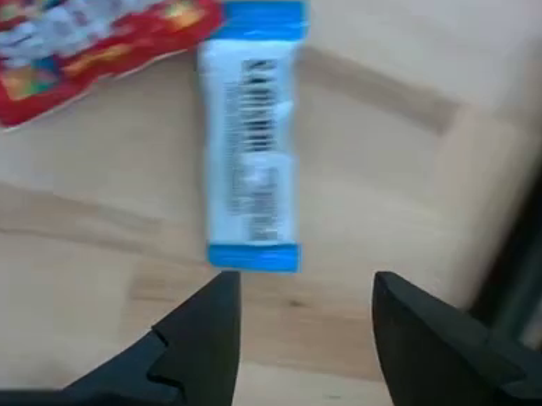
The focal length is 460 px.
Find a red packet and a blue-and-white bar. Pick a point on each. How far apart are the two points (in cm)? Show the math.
Red packet: pixel (59, 27), depth ≈ 13.2 cm
Blue-and-white bar: pixel (248, 137), depth ≈ 15.6 cm
Difference in the image plane ≈ 6.0 cm
Depth difference = 15.6 - 13.2 = 2.4 cm
Distance = sqrt(difference in the image plane^2 + depth difference^2) = sqrt(6.0^2 + 2.4^2) = 6.5 cm
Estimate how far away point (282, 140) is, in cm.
15.8
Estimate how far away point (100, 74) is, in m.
0.144
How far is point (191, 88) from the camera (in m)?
0.157
